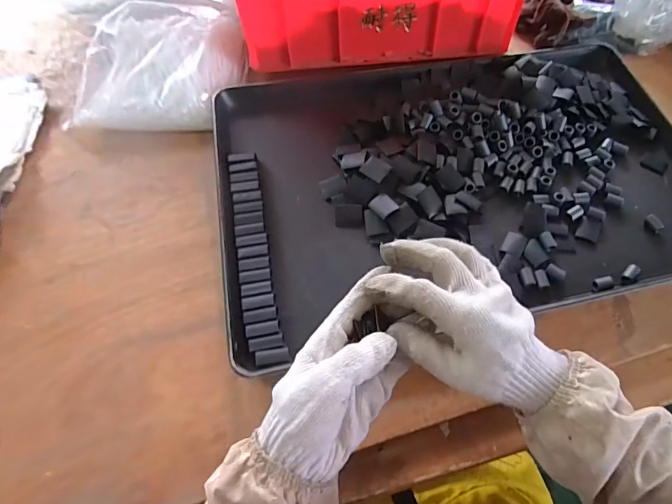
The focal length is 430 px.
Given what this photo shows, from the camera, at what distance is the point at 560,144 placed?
53.5 cm

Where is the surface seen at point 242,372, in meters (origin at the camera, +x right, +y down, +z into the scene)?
(-0.083, 0.111, 0.413)

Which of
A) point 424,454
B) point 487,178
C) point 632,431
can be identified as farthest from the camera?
point 487,178

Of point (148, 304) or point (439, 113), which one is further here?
point (439, 113)

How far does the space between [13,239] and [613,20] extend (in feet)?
2.86

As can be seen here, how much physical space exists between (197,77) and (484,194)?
40.6 centimetres

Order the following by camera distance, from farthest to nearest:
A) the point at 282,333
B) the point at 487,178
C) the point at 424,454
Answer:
the point at 487,178 → the point at 282,333 → the point at 424,454

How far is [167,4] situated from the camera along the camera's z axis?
660 millimetres

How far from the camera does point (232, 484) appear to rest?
28.1 cm

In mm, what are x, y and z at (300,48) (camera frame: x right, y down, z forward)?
(-44, -279, 620)

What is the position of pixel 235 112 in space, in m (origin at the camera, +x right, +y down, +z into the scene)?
(-0.128, -0.184, 0.608)

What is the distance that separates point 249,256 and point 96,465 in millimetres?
227

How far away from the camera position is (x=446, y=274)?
0.31 meters

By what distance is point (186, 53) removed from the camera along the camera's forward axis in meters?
0.63

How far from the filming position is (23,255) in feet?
1.73

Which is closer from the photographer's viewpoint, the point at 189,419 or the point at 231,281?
the point at 189,419

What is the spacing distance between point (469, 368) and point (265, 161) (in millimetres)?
377

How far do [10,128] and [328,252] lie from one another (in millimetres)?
444

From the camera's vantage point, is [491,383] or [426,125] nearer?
[491,383]

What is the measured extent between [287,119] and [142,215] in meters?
0.21

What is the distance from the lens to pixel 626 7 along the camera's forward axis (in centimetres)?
63.2

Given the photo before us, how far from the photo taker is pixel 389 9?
23.25 inches

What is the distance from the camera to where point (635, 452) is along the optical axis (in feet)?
0.91
